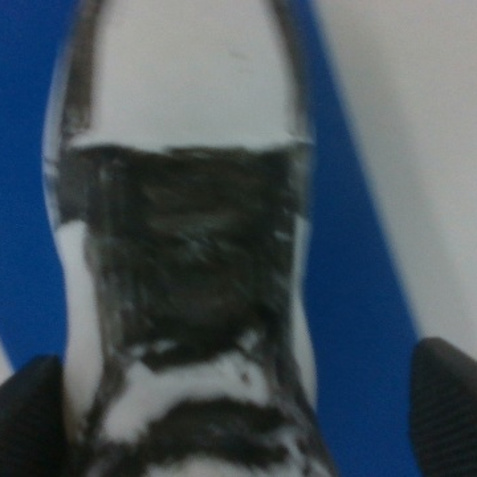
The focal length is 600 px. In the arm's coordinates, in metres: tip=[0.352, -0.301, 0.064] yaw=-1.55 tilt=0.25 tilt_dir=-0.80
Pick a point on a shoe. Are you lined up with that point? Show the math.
Shoe: pixel (182, 239)
Where the gripper would land: (247, 394)
Gap right in the image ≈ -0.013 m
Gap up in the image ≈ 0.035 m
Image right, in the arm's axes = (cos(yaw), sin(yaw)) = (cos(-1.55), sin(-1.55)) = (0.021, -1.000)
Image up, in the arm's axes = (-sin(yaw), cos(yaw)) = (1.000, 0.021)
Move = gap right * image right + gap up * image up = -0.013 * (0.021, -1.000) + 0.035 * (1.000, 0.021) = (0.035, 0.014) m
Target = tip + move = (0.352, -0.301) + (0.035, 0.014) = (0.387, -0.287) m
Length of the move = sqrt(0.035^2 + 0.014^2) = 0.038 m
Lined up (within 0.02 m)? 0.038 >= 0.02, so no
